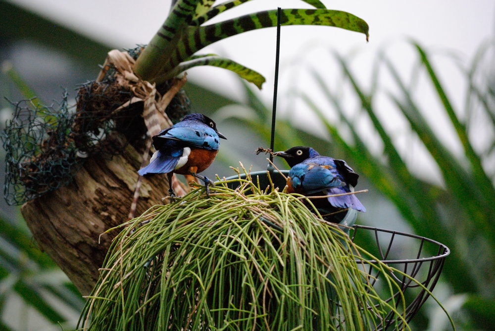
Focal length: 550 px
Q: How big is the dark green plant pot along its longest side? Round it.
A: 10 inches.
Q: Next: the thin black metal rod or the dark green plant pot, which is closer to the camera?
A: That would be the thin black metal rod.
